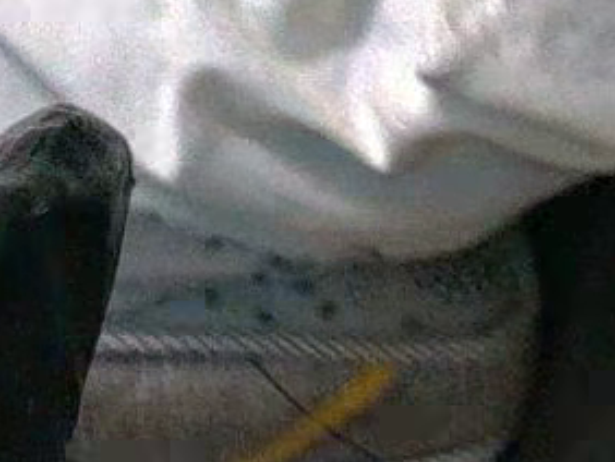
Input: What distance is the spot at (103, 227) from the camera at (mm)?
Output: 96
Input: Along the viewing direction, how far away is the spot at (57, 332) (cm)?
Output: 8.4
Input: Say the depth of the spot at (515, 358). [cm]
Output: 35.1
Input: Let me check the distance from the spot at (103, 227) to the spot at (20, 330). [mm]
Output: 22
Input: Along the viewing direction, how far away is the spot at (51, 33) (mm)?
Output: 226
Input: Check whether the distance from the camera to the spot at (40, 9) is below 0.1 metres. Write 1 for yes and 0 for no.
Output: 0
